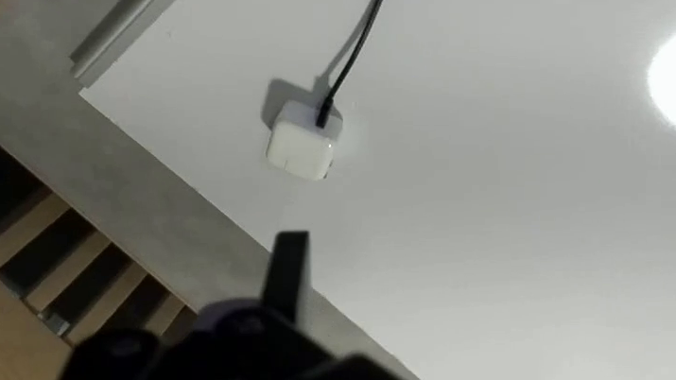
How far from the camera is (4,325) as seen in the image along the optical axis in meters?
0.767

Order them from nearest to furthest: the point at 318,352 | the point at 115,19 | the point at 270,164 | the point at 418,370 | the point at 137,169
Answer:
the point at 318,352
the point at 115,19
the point at 270,164
the point at 137,169
the point at 418,370

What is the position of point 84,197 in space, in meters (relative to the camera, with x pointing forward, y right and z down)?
(0.648, -0.230, 0.006)

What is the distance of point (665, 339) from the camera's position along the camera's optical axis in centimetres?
54.4

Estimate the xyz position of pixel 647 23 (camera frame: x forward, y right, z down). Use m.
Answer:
(0.384, 0.176, -0.095)

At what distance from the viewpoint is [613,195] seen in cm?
46.8

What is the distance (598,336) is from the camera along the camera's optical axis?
0.565 meters

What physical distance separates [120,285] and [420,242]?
423 mm

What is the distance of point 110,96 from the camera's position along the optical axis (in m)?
0.541

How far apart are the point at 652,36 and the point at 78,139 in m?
0.447

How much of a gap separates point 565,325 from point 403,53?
27.9cm

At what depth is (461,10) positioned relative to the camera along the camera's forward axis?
413mm

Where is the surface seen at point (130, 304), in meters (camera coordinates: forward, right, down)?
(0.882, -0.258, 0.143)

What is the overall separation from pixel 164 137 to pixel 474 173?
0.245 m

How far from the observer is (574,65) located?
1.359 feet

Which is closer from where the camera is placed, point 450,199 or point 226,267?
point 450,199

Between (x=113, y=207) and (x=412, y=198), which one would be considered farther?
(x=113, y=207)

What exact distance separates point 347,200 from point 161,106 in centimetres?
15.9

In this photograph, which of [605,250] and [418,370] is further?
[418,370]

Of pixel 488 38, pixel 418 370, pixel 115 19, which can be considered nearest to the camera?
pixel 488 38

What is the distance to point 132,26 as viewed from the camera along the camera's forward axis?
0.481 meters

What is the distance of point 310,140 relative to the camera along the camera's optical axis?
47.6 cm

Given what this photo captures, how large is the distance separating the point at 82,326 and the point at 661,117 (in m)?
0.690
